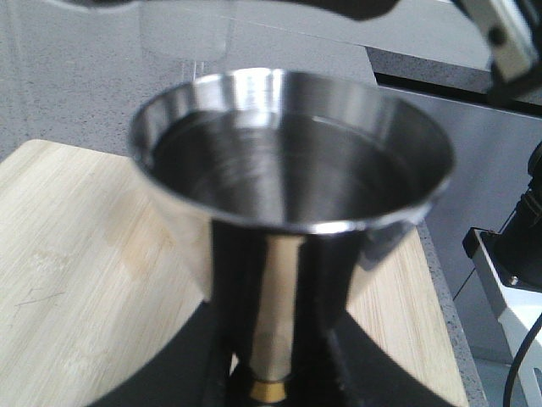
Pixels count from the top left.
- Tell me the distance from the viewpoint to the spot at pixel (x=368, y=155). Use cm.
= 10.7
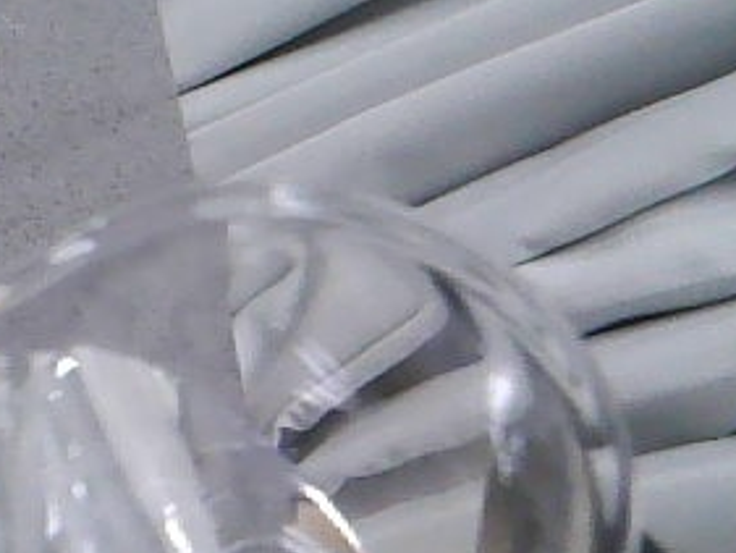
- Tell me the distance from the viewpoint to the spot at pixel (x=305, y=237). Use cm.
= 10.9
